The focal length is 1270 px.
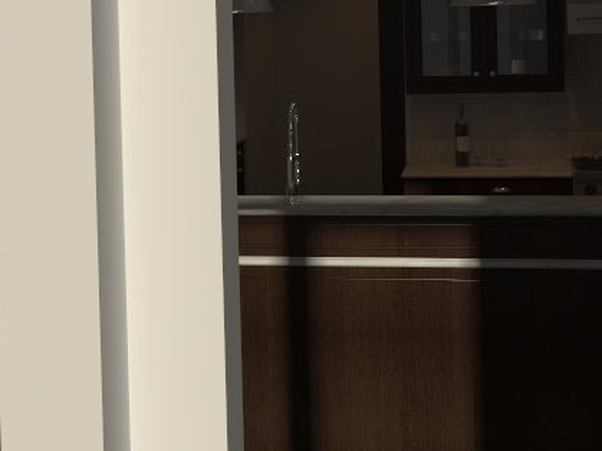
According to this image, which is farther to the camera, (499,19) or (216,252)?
(499,19)

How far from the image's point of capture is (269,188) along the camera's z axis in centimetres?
1112

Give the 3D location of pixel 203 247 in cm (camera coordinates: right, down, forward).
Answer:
(-6, 1, 81)

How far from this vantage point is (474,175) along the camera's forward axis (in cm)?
722

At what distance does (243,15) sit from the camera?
9.87m

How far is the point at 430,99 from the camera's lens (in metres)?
7.81

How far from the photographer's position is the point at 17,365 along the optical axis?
0.77 metres

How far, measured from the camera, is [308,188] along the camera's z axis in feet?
38.0

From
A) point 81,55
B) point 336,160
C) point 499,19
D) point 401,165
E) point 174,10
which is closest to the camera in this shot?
point 81,55

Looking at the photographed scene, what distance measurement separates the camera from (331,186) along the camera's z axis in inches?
455

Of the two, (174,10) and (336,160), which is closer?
(174,10)

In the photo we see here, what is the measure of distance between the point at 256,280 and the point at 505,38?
3.27 m

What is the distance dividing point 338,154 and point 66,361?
35.3ft

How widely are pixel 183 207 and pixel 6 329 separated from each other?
0.43ft

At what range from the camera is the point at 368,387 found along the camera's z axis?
4.73 metres

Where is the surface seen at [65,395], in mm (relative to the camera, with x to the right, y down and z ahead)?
(-140, 100, 765)

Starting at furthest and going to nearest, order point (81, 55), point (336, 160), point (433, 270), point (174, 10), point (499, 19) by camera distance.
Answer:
point (336, 160), point (499, 19), point (433, 270), point (174, 10), point (81, 55)

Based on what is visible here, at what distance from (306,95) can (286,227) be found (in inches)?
271

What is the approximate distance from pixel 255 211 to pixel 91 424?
3894 millimetres

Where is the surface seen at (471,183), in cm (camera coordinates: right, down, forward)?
(96, -24, 725)

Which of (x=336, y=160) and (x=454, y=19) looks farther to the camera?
(x=336, y=160)

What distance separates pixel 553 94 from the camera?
7.71m

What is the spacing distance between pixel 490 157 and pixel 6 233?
7.20 meters
